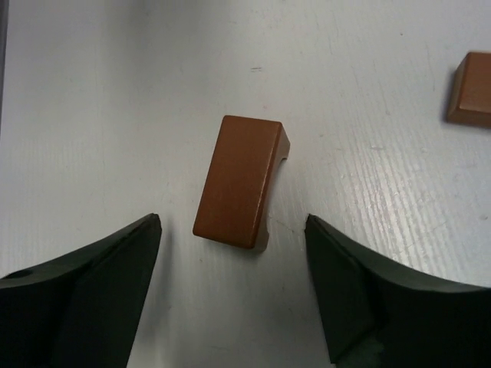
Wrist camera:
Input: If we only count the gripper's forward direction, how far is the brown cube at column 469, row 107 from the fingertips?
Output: Roughly 0.029 m
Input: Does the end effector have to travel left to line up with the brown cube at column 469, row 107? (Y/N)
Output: N
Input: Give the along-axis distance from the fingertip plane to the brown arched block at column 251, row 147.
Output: Roughly 0.019 m
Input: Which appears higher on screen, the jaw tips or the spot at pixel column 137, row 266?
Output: The jaw tips
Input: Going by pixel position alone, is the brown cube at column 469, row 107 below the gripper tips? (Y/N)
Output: N
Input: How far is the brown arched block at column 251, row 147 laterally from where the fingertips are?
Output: Right 0.009 m
